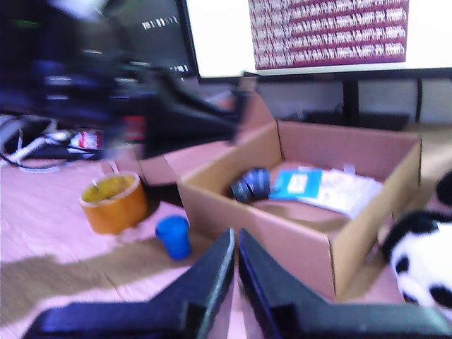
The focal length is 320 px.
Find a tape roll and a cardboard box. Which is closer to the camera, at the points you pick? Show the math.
Tape roll: at (114, 204), depth ≈ 42.1 cm
Cardboard box: at (322, 246), depth ≈ 25.3 cm
Comparison: 25.3 < 42.1
Closer: cardboard box
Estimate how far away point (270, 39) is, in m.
0.52
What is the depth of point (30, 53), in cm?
23.6
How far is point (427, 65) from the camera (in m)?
0.40
